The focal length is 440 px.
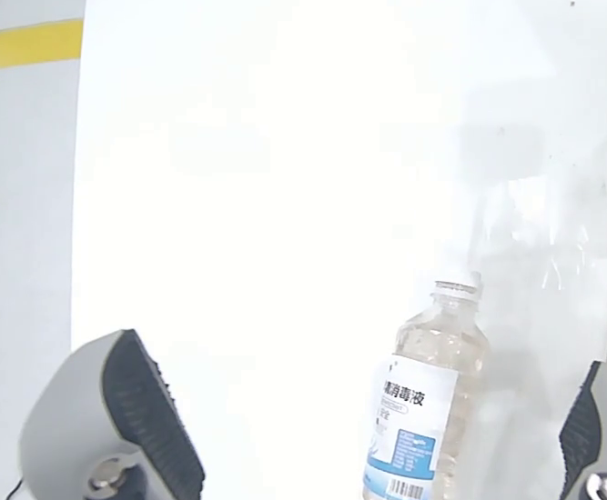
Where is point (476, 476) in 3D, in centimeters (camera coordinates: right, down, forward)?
(12.7, 16.6, 28.5)

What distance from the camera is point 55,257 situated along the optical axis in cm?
113.0

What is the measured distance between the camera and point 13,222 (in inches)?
46.44

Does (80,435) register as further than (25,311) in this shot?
No

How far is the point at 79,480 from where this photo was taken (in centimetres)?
8.3

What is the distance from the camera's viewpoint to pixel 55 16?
4.196 feet

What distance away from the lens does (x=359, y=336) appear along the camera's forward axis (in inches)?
12.98

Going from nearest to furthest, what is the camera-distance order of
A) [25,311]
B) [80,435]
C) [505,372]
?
1. [80,435]
2. [505,372]
3. [25,311]

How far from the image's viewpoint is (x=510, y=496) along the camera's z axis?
275 mm

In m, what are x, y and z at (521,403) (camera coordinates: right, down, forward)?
(0.160, 0.110, 0.288)

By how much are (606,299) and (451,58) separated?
0.717 ft

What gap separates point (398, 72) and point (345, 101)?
46 millimetres

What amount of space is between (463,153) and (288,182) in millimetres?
137

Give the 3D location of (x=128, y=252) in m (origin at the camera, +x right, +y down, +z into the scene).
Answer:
(-0.144, 0.003, 0.391)

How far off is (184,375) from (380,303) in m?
0.170

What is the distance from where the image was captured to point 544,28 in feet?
1.122

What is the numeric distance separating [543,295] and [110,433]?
0.304m

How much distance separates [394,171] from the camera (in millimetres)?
349

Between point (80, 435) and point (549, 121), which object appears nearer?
point (80, 435)

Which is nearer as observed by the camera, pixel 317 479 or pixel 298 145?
pixel 317 479

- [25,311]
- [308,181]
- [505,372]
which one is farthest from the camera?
[25,311]

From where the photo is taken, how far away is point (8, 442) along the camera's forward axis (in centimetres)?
106.7

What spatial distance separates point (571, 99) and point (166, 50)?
32.9 cm
